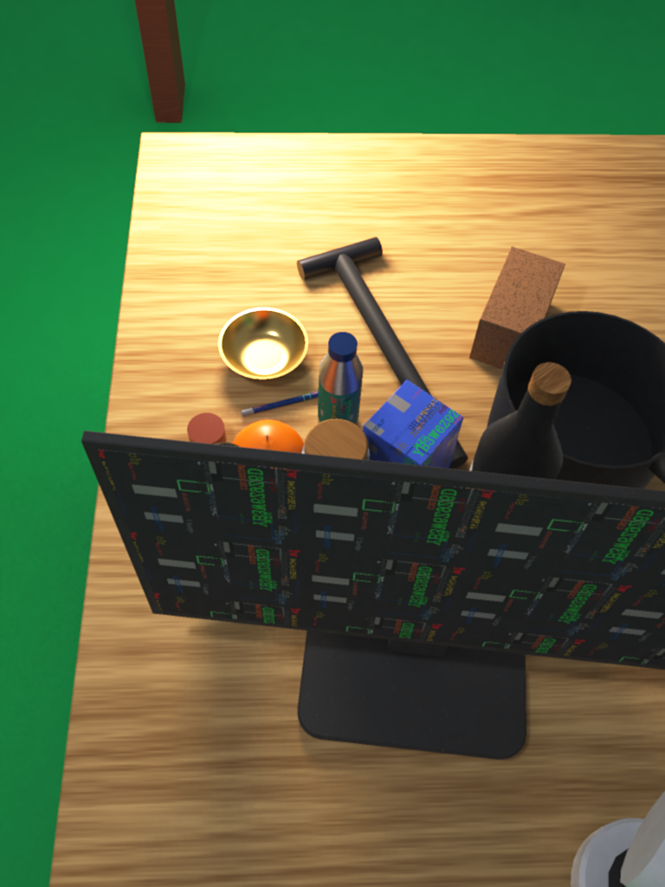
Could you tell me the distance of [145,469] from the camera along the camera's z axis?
576mm

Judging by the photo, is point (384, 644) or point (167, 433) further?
point (167, 433)

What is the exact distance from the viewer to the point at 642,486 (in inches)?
36.97

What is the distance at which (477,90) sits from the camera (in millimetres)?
2773

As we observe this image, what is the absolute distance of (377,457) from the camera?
35.55 inches

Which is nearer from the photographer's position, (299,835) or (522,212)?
(299,835)

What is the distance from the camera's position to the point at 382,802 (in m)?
0.808

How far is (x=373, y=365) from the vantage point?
106.5 cm

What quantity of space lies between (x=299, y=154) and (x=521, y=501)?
843 millimetres

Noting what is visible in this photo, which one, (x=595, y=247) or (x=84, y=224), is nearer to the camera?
(x=595, y=247)

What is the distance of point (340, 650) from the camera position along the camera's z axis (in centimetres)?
87.1

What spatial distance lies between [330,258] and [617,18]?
7.993 ft

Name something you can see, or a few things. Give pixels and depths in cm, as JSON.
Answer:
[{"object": "pot", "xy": [598, 395], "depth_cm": 104.7}, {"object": "pen", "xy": [280, 404], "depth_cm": 102.4}]

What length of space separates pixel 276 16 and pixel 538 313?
2.348 metres

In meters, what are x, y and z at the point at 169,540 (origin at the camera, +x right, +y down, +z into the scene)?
(-0.125, 0.075, 0.671)

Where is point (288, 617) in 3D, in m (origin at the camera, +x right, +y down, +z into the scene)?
(-0.039, 0.156, 0.789)

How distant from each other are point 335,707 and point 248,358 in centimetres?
43.1

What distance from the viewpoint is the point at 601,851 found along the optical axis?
0.760 meters
